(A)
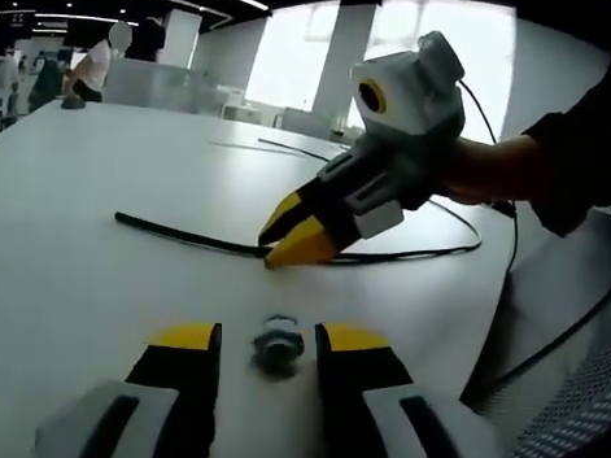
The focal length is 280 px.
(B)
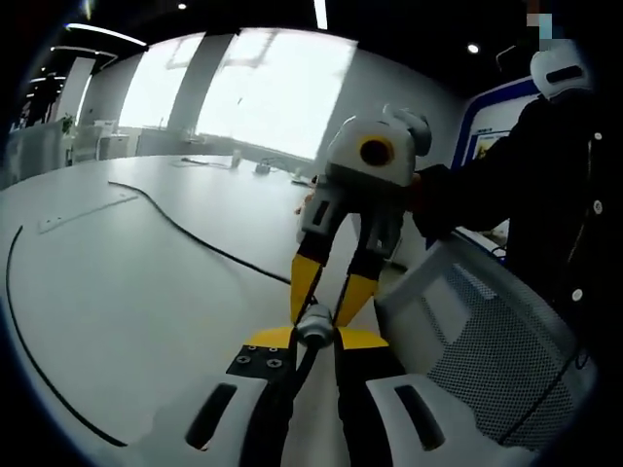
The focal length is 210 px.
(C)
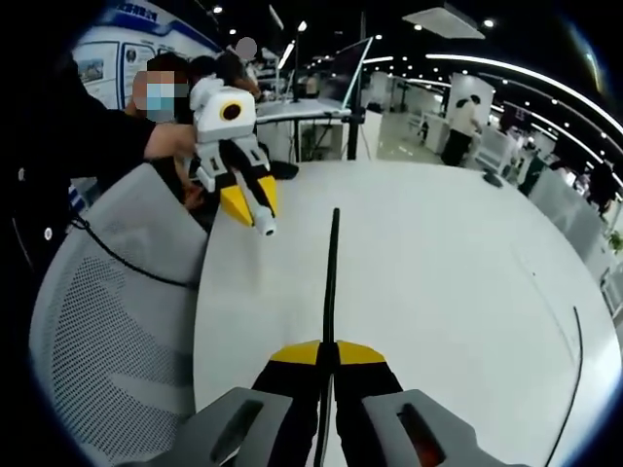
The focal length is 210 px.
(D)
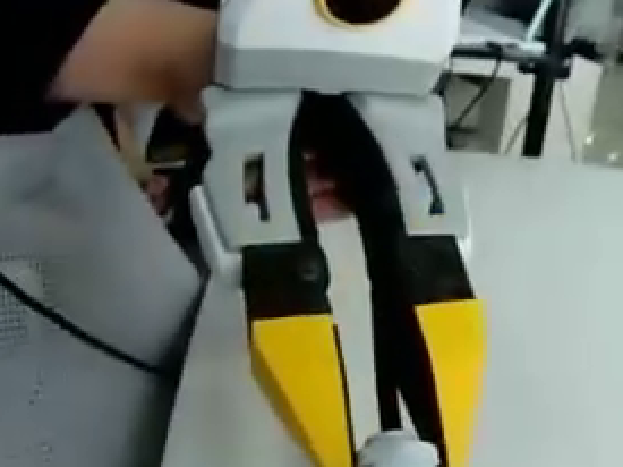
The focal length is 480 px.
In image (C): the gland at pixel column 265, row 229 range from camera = 19.1 cm
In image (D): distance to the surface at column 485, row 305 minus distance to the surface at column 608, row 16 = -344.9 cm
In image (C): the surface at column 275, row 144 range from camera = 147.6 cm
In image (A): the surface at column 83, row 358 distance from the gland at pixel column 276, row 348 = 8.8 cm
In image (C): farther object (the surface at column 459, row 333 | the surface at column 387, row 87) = the surface at column 387, row 87
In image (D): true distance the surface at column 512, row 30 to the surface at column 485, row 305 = 40.5 cm
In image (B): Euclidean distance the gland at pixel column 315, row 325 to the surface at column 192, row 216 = 39.6 cm
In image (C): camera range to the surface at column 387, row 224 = 35.4 cm
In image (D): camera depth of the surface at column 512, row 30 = 53.8 cm
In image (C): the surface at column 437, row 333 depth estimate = 20.1 cm
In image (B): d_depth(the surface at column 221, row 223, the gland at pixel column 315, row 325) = 29.3 cm
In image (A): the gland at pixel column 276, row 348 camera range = 11.2 cm
